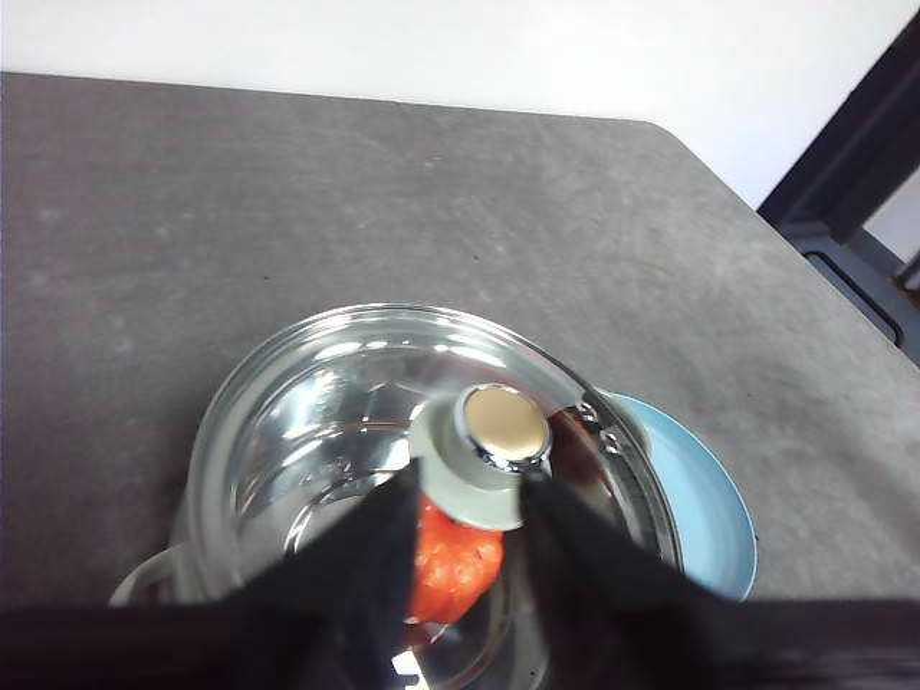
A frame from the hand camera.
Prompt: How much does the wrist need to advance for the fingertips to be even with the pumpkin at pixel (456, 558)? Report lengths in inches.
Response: 5.3 inches

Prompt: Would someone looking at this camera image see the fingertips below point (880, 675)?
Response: no

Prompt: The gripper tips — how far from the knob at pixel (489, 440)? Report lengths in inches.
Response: 5.2 inches

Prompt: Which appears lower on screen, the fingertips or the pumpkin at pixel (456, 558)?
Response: the pumpkin at pixel (456, 558)

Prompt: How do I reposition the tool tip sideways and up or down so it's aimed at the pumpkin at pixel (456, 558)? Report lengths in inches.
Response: 0.3 inches left, then 5.0 inches down

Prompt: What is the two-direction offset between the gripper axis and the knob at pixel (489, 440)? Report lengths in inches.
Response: 0.3 inches right, then 2.2 inches down

